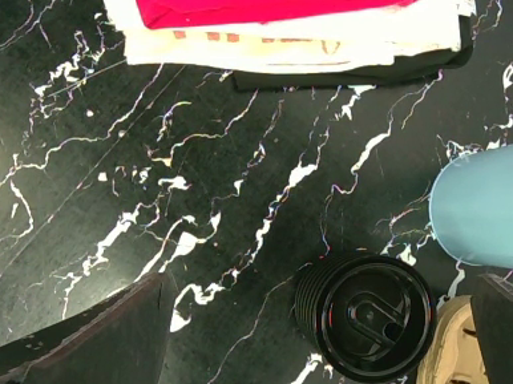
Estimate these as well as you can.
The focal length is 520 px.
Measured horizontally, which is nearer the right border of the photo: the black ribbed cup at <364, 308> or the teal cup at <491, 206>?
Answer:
The teal cup
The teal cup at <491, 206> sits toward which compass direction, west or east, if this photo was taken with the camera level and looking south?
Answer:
West
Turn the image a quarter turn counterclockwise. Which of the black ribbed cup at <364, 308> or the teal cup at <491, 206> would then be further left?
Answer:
The teal cup
